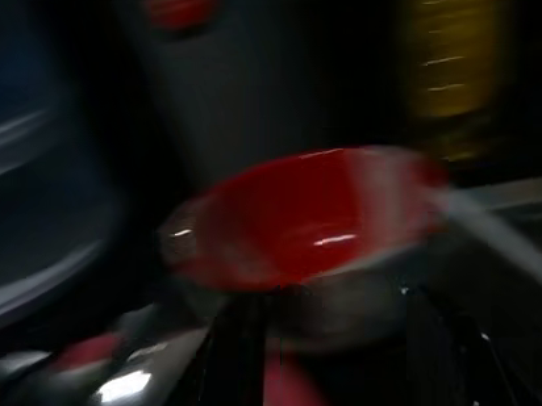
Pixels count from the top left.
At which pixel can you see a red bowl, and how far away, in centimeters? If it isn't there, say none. (307,214), 30.7 cm
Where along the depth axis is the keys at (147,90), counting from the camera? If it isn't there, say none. none
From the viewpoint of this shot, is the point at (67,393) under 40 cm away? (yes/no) Yes.
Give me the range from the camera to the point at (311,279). 19.5 cm.
